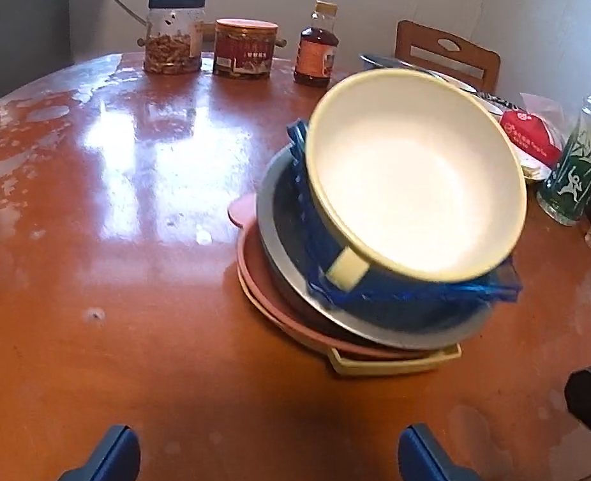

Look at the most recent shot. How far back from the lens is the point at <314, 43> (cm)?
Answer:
Approximately 58 cm
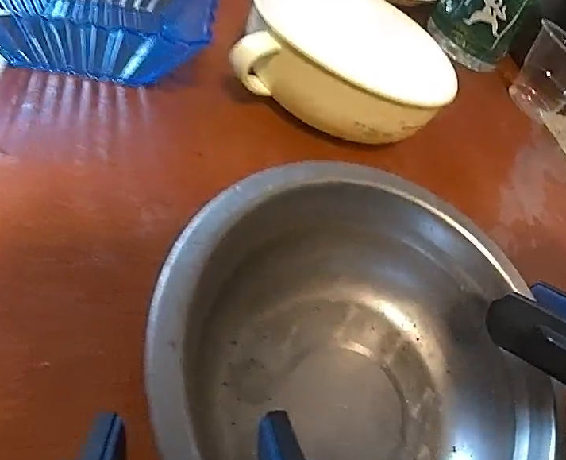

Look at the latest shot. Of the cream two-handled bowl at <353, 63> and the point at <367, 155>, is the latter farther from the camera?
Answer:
Yes
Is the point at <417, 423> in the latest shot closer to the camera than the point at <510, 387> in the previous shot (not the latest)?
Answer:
Yes
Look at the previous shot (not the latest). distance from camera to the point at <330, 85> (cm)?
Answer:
Approximately 66 cm
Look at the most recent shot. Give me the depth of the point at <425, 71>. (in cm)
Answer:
Approximately 23 cm
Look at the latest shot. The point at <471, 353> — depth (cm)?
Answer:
Approximately 17 cm
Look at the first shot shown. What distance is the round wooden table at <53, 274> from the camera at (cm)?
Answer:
Approximately 22 cm
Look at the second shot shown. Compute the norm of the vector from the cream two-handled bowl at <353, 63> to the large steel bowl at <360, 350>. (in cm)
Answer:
Approximately 12 cm
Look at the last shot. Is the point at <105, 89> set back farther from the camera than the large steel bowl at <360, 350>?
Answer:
Yes
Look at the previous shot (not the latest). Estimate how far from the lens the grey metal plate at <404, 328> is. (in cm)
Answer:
Approximately 17 cm
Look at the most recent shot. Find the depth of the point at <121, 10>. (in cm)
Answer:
Approximately 25 cm
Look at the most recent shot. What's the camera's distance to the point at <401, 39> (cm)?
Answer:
Approximately 25 cm
